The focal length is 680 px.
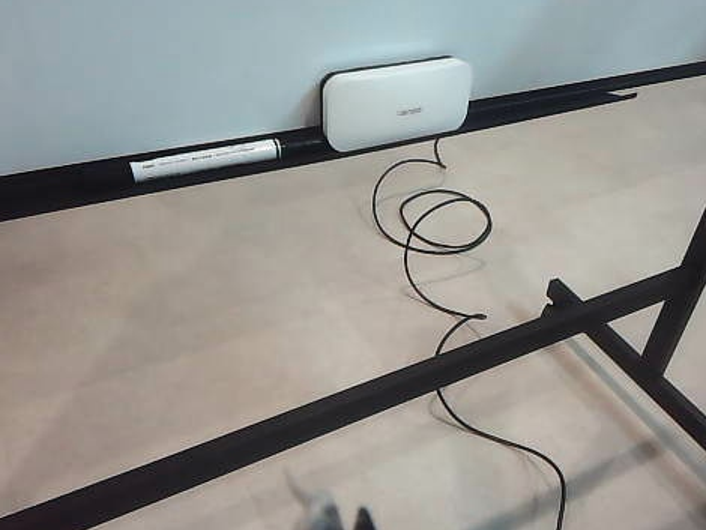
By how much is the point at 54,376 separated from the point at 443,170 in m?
1.062

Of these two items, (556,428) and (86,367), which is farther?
(86,367)

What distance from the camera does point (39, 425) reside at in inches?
45.73

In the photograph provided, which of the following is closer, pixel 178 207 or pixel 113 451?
pixel 113 451

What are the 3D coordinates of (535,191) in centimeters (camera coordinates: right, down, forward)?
(48.3, -19.5, 177.2)

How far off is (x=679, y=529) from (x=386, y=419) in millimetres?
492

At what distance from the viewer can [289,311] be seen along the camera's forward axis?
1383mm

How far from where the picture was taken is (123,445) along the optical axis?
113.5 centimetres

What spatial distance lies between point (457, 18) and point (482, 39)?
3.5 cm

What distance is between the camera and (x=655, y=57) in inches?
26.54

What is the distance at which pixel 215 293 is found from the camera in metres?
1.419

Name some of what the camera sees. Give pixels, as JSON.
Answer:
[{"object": "black cable", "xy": [407, 252]}]

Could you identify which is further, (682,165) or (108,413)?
(682,165)

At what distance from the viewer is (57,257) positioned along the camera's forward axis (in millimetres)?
1497

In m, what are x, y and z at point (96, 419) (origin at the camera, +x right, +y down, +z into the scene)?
(-0.421, 0.256, 1.174)

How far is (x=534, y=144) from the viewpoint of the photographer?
1.973m

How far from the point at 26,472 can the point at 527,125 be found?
5.268 ft

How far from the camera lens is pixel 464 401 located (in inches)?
47.68
